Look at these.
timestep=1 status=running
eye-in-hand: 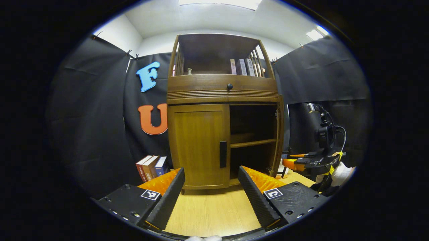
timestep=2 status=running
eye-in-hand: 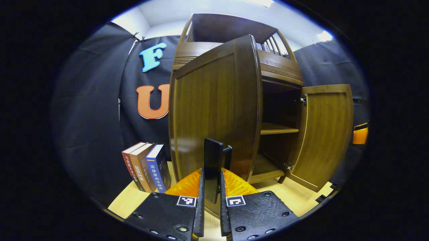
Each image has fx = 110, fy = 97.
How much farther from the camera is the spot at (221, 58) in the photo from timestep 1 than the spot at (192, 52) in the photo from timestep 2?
18.5in.
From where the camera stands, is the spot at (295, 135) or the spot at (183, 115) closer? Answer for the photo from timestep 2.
The spot at (183, 115).
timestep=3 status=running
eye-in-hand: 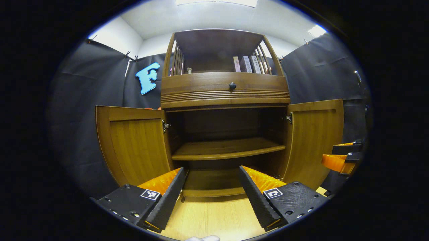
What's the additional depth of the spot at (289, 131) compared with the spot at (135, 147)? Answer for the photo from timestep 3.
6.8in.
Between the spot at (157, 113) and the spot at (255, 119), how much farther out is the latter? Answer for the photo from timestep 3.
16.7in.
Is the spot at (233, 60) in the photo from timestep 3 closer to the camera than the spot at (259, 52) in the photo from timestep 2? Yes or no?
No.
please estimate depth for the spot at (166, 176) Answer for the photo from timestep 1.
4.3in.
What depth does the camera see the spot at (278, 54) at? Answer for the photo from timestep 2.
17.5in.
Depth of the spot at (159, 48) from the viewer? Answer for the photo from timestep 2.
24.8in.
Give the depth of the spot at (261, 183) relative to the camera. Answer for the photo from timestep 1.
3.6in.
